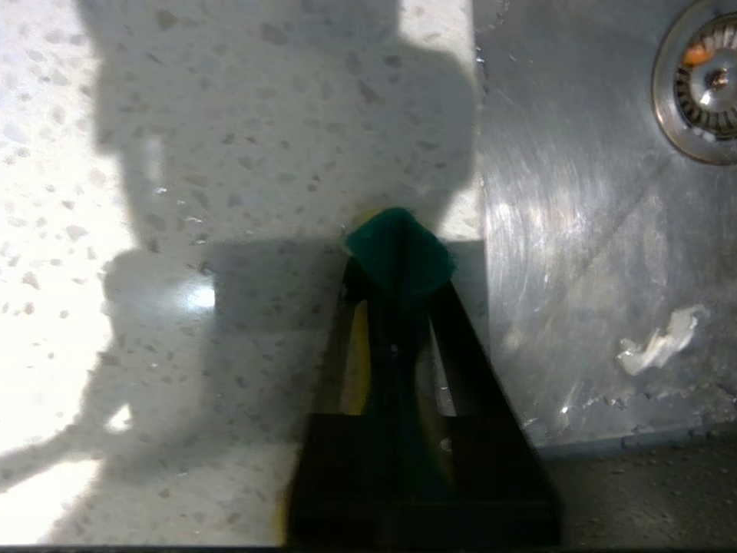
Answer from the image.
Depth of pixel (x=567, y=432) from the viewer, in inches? 14.8 in
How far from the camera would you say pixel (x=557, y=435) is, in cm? 37.6 cm
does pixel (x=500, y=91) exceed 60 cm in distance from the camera no
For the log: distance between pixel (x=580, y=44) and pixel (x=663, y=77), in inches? 2.8 in
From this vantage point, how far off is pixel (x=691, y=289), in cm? 41.2 cm
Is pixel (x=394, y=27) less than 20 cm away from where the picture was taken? yes
